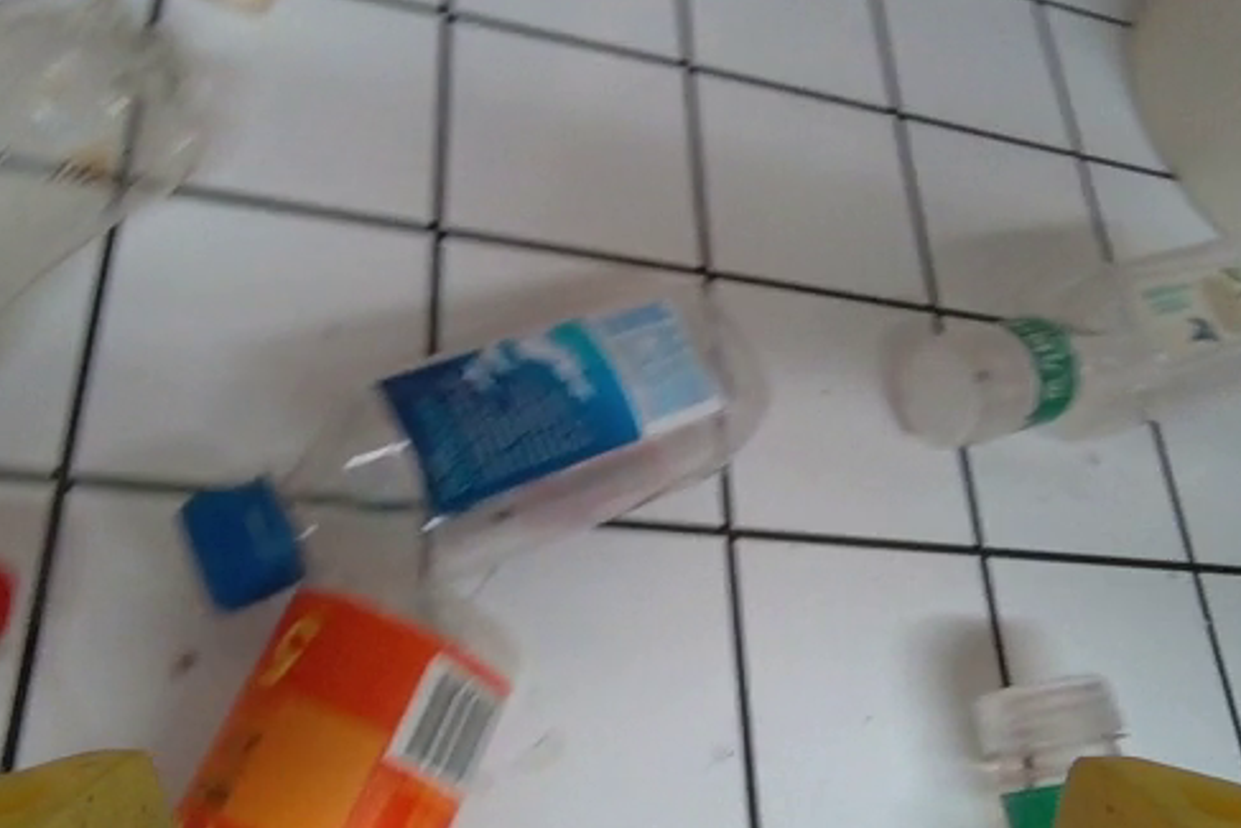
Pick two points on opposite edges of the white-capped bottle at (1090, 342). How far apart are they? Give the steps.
Actual span ≈ 5.8 cm
Edge pixels: (1073, 284), (1117, 431)
Span in the image = √((1117 − 1073)² + (431 − 284)²) = 153 px
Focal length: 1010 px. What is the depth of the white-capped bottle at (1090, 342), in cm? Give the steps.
Distance from the camera = focal length × actual span / span in the image = 1010 × 5.8 / 153 = 38.3 cm
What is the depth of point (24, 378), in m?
0.281
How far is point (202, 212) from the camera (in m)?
0.318
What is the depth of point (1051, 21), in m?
0.507
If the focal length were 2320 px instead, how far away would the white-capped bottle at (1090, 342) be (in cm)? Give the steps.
Distance from the camera = focal length × actual span / span in the image = 2320 × 5.8 / 153 = 87.9 cm
